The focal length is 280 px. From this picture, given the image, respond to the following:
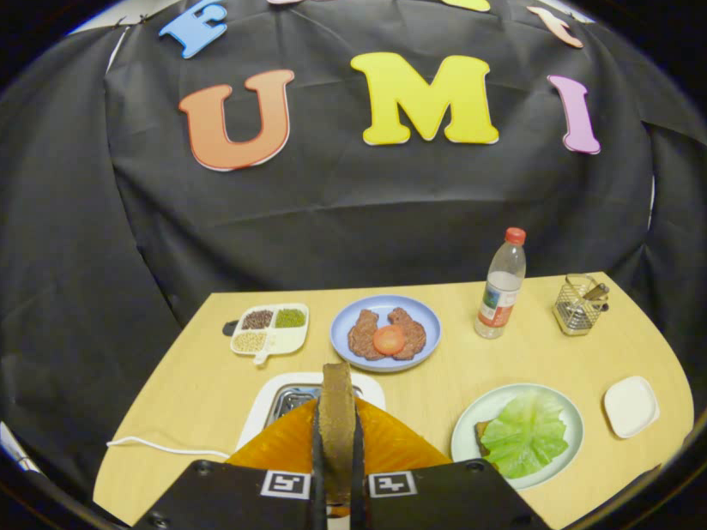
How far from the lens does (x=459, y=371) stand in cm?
40.8

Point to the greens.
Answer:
(525, 434)

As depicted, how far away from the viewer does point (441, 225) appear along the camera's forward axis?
2.352 ft

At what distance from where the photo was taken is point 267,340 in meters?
0.499

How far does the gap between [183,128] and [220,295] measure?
1.857 feet

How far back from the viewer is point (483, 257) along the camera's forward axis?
75.8 centimetres

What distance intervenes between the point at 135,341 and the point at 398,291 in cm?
83.3

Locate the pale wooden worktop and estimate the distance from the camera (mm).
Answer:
[202,394], 376 mm

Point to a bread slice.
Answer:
[336,429]

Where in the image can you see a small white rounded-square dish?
[631, 406]

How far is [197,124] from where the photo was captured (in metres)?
0.555

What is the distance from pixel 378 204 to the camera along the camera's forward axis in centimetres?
69.9

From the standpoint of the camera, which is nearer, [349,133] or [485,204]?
[349,133]

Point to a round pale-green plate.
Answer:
[557, 458]

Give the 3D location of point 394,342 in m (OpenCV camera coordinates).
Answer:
(0.072, 0.154, 0.460)

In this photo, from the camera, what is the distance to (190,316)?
84.7cm

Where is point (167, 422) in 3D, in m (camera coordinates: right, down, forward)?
(-0.310, 0.296, 0.303)

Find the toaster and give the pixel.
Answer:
(305,397)

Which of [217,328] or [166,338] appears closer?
[217,328]

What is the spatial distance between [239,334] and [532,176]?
877mm

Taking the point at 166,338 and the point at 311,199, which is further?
the point at 166,338

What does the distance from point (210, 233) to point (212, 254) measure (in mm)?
77

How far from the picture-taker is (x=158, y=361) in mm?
722
